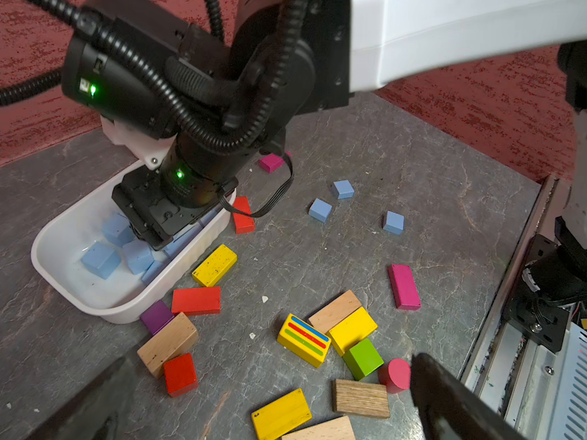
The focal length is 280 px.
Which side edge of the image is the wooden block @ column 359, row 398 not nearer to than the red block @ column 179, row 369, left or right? left
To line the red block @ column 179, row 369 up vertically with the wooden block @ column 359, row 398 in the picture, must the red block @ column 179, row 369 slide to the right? yes
